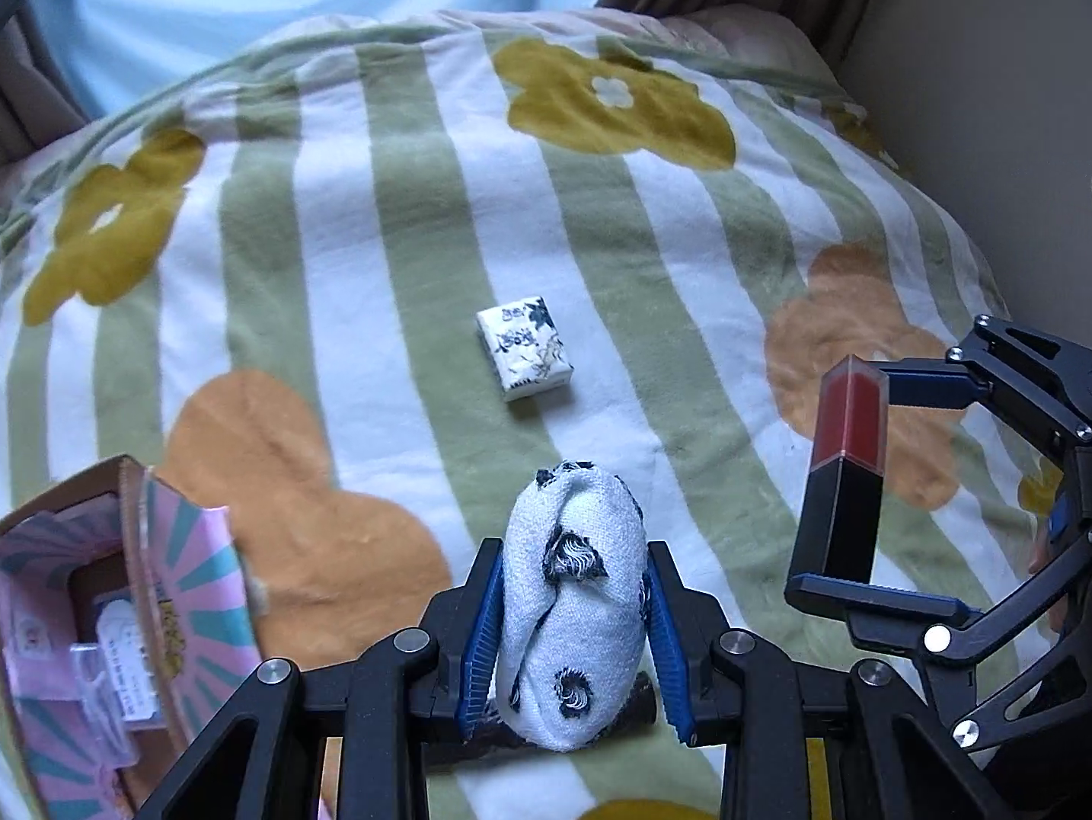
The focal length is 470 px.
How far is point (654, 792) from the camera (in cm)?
21.7
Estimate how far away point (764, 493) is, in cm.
32.0
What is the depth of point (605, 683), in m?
0.091
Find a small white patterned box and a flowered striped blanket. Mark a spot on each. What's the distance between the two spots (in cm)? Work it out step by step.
Small white patterned box: at (522, 339), depth ≈ 30.0 cm
Flowered striped blanket: at (242, 291), depth ≈ 28.0 cm
Gap across the image ≈ 22.4 cm
Depth gap = 30.0 - 28.0 = 2.0 cm
Total distance = √(gap across the image² + depth gap²) = √(22.4² + 2.0²) = 22.5 cm
